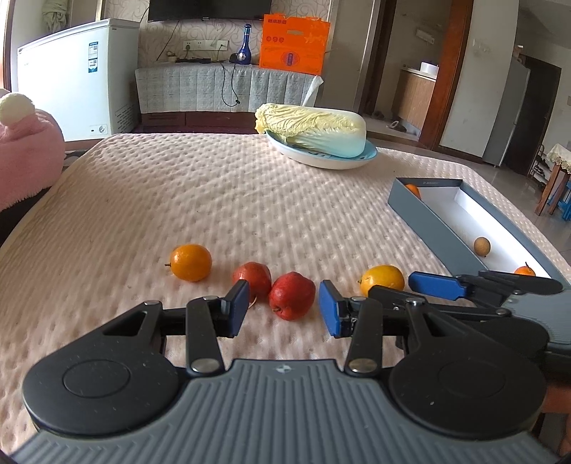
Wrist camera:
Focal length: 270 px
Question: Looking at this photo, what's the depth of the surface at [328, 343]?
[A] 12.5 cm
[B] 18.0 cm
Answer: [B]

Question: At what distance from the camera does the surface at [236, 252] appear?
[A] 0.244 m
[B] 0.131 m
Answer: [A]

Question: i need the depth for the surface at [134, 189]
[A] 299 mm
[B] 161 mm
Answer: [A]

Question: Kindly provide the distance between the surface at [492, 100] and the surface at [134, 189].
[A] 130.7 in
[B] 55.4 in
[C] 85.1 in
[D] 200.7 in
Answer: [A]

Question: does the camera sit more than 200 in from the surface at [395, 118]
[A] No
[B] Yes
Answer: [A]

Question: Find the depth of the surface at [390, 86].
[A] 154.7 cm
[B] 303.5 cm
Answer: [B]

